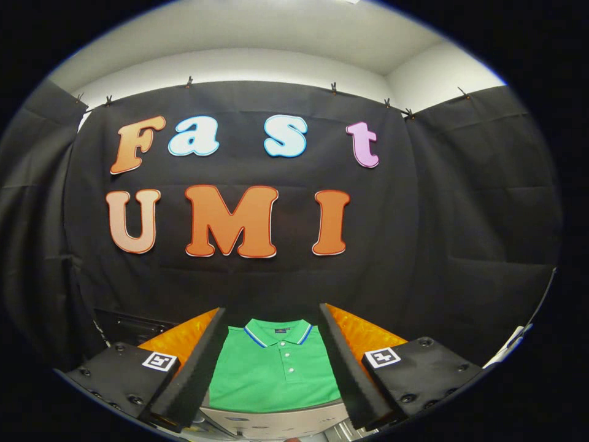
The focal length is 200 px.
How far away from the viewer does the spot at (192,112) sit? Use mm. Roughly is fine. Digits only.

599

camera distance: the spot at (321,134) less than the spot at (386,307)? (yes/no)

Yes

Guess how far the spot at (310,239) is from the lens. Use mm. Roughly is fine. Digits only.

715

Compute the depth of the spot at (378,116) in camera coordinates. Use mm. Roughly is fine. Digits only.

792

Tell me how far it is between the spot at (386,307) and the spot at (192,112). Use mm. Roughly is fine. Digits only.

1346

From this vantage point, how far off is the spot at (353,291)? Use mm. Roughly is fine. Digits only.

769

